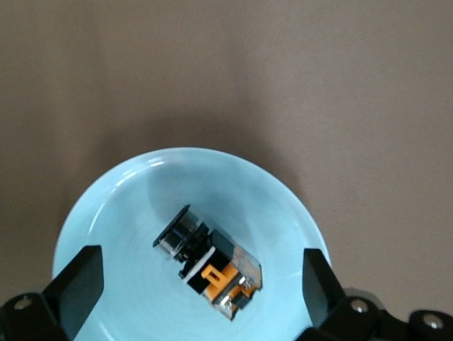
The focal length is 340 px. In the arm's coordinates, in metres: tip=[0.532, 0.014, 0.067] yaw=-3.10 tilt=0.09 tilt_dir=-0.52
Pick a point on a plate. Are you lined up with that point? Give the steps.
Plate: at (113, 220)
Going straight down, the gripper lands at: (219, 213)
Error right in the picture ≈ -0.074 m
Error up in the picture ≈ -0.006 m
Picture right, in the arm's axes = (cos(yaw), sin(yaw)) = (cos(-3.10), sin(-3.10)) = (-0.999, -0.042)
Picture up, in the arm's axes = (-sin(yaw), cos(yaw)) = (0.042, -0.999)
Move = error right × picture right + error up × picture up = -0.074 × (-0.999, -0.042) + (-0.006) × (0.042, -0.999) = (0.074, 0.009) m
Target = tip + move = (0.532, 0.014) + (0.074, 0.009) = (0.606, 0.023) m
Distance to move = √(0.074² + 0.009²) = 0.075 m
Lined up (within 0.02 m)? 0.075 ≥ 0.02, so no
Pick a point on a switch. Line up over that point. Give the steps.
Switch: at (209, 263)
Going straight down, the gripper lands at: (219, 213)
Error right in the picture ≈ -0.003 m
Error up in the picture ≈ -0.020 m
Picture right, in the arm's axes = (cos(yaw), sin(yaw)) = (cos(-3.10), sin(-3.10)) = (-0.999, -0.042)
Picture up, in the arm's axes = (-sin(yaw), cos(yaw)) = (0.042, -0.999)
Move = error right × picture right + error up × picture up = -0.003 × (-0.999, -0.042) + (-0.020) × (0.042, -0.999) = (0.002, 0.020) m
Target = tip + move = (0.532, 0.014) + (0.002, 0.020) = (0.534, 0.034) m
Distance to move = √(0.002² + 0.020²) = 0.02010 m
Lined up before the move (within 0.02 m)? 0.02010 ≥ 0.02, so no
